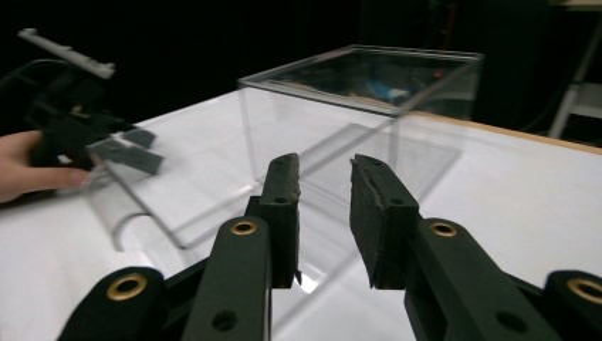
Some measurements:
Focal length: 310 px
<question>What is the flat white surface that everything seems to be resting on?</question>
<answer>A tabletop</answer>
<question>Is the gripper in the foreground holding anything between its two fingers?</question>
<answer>No, nothing is between them</answer>
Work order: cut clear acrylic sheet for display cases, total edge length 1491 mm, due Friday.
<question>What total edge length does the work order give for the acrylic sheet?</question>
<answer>The work order gives a total edge length of 1491 mm.</answer>
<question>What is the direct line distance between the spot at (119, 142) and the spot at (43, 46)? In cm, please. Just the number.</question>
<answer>11.0</answer>
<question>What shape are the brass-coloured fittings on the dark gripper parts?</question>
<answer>Round, like rings</answer>
